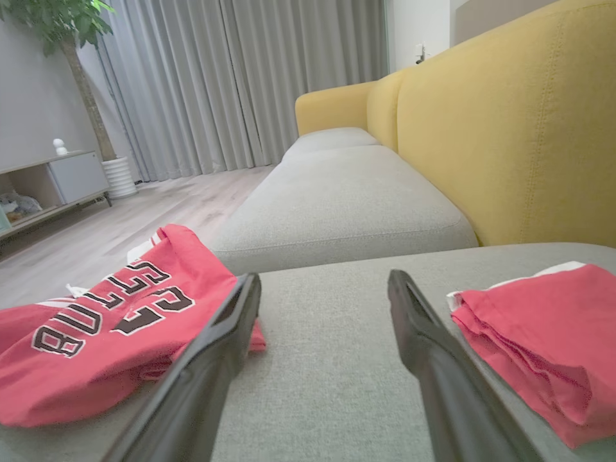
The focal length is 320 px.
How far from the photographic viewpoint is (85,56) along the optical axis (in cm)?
324.1

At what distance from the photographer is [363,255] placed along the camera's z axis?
1.964 ft

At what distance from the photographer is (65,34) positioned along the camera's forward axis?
285.7cm

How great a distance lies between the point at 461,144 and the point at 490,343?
23.68 inches

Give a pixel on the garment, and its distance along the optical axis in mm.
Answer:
(82, 326), 333 mm

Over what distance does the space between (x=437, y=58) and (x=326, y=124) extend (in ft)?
6.26

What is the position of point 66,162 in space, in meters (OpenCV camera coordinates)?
(-1.812, -0.511, 2.447)

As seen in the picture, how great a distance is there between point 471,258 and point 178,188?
3.14 m

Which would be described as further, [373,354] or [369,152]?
[369,152]

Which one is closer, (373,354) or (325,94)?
(373,354)

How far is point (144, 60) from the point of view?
3.43 m

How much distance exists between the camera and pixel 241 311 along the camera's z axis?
90mm

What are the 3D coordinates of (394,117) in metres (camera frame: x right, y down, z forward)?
(0.411, -0.537, 1.536)

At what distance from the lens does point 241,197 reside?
8.070 ft

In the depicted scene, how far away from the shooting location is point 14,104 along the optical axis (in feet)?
8.04

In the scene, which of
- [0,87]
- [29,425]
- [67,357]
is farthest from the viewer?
[0,87]

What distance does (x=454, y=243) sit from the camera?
59.4cm

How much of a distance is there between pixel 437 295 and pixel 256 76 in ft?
11.77
